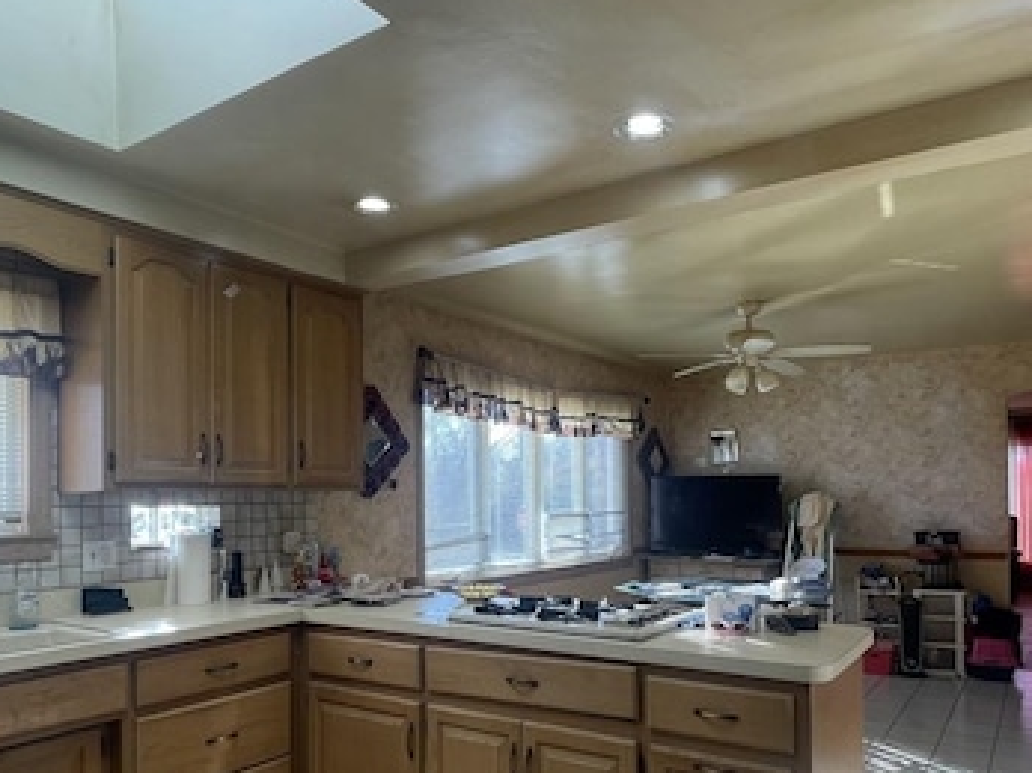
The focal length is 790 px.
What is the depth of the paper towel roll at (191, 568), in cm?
313.7
